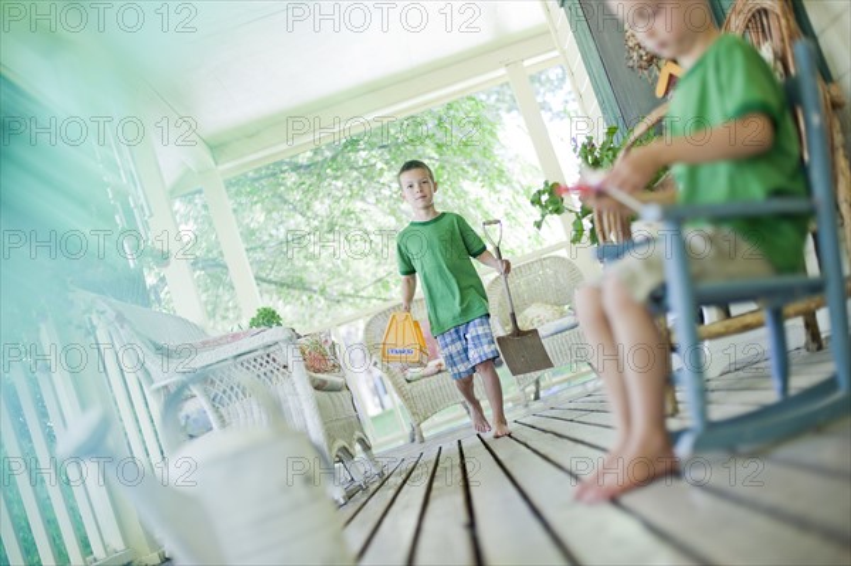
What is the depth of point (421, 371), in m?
5.01
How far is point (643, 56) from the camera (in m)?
3.05
